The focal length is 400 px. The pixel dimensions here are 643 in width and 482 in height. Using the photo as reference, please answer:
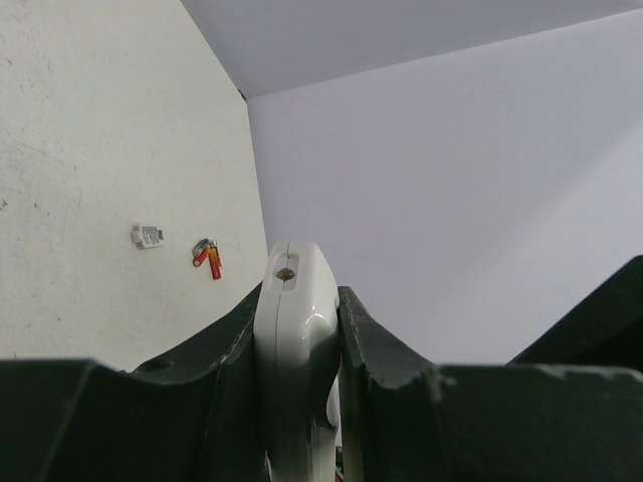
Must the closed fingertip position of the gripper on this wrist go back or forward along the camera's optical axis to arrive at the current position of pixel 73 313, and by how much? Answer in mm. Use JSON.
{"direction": "forward", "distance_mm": 133}

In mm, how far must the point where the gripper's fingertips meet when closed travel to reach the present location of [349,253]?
723

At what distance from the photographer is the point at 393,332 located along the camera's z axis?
825mm

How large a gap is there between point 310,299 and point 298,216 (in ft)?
2.652

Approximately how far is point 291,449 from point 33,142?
291mm

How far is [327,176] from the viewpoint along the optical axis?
0.909m

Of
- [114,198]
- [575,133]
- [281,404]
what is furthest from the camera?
[575,133]

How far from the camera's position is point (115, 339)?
321 millimetres

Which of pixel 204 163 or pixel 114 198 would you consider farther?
pixel 204 163

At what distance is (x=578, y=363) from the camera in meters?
0.169

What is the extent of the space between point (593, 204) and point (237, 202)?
714 millimetres

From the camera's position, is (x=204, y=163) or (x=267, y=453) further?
(x=204, y=163)

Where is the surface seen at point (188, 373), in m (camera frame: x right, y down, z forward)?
(-0.022, 0.022, 0.067)

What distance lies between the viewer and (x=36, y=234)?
264mm

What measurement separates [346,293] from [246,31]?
77.4 cm

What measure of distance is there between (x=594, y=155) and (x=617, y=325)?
2.693 ft

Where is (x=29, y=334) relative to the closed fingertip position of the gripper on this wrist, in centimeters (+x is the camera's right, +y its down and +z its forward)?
(-17.6, 3.9, 9.4)

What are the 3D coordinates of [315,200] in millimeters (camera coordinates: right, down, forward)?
(-8, -103, 903)

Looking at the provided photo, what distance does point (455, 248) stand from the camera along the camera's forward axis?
83.2cm

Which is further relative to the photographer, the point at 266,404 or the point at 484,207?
the point at 484,207

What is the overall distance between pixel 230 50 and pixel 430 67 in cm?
45.3

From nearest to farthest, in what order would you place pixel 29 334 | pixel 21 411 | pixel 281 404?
pixel 21 411
pixel 281 404
pixel 29 334

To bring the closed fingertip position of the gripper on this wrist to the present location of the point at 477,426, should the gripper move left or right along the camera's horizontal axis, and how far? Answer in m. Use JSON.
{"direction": "right", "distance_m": 0.017}

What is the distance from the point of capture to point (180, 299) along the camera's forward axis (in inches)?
17.38

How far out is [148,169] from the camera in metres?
0.426

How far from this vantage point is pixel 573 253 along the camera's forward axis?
79.1cm

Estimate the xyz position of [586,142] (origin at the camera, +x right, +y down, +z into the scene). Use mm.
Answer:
(562, -218, 822)
